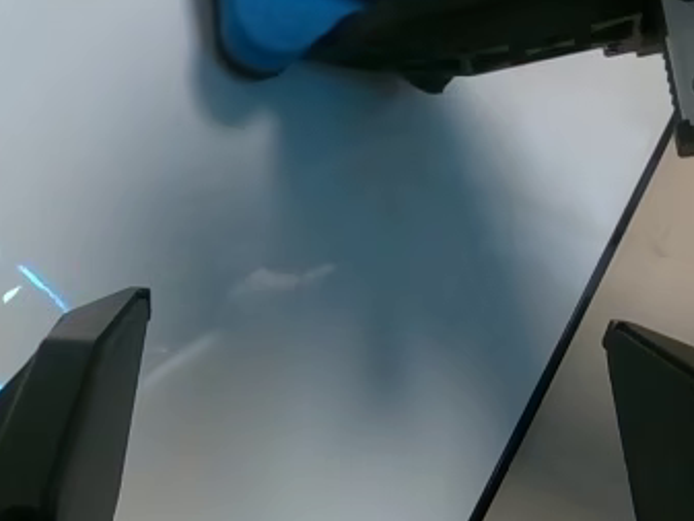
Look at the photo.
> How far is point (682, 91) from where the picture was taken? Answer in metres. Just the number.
0.178
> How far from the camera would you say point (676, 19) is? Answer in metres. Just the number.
0.179
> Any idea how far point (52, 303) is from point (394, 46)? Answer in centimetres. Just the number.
10.7
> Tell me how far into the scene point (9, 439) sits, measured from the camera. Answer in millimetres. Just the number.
82
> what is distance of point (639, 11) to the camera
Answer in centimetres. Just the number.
19.1
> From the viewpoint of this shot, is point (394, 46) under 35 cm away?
Yes
